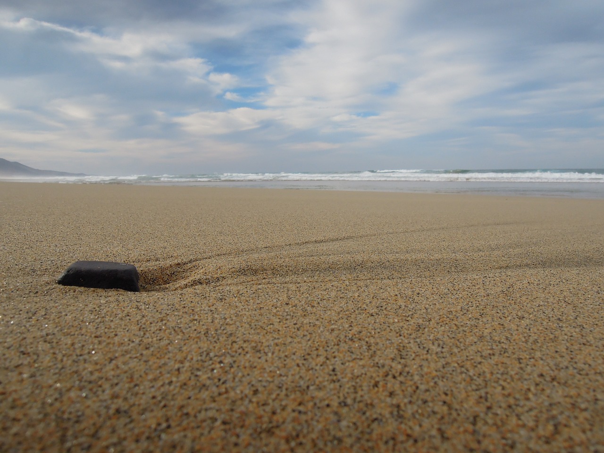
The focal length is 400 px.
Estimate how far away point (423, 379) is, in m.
0.167
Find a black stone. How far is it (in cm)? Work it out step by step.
Pixel: (101, 275)
Edges: (58, 277), (138, 277)
Size in the image = 138 - 58 = 80 px
True size ~ 5.0 cm
Distance from the camera = focal length * true size / size in the image = 400 * 5.0 / 80 = 25.0 cm
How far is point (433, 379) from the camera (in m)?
0.167
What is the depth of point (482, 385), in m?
0.163
